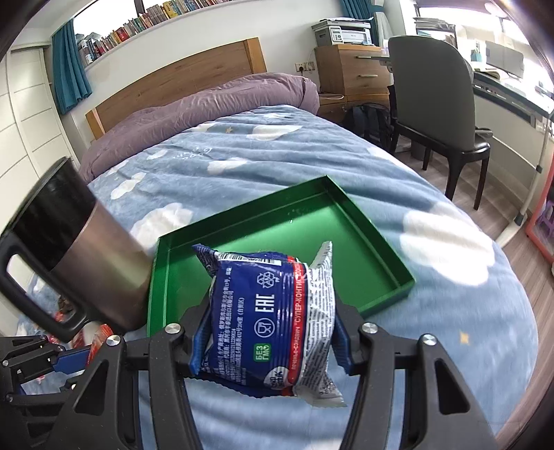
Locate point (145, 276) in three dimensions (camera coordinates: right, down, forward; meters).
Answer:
(-0.174, 0.063, 0.257)

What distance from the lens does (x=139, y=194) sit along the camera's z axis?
1.745 ft

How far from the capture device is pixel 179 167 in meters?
0.579

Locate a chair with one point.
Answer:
(436,104)

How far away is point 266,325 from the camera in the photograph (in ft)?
0.261

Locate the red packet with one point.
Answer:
[100, 338]

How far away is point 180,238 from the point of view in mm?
334

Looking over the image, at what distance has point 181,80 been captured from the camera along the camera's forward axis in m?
1.222

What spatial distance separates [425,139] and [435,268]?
77.0cm

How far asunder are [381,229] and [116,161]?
1.320 metres

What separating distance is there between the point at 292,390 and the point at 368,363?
0.139ft

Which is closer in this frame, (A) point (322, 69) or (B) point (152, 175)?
(B) point (152, 175)

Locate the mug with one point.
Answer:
(83,249)

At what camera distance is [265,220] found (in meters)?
0.334

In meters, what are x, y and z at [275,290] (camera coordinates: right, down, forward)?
(0.002, 0.024, 0.085)

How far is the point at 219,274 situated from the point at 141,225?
412 mm

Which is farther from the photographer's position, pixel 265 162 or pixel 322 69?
pixel 322 69

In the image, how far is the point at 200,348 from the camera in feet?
0.243

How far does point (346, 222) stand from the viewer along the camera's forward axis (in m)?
0.291

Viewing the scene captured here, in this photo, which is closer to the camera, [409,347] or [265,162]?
[409,347]
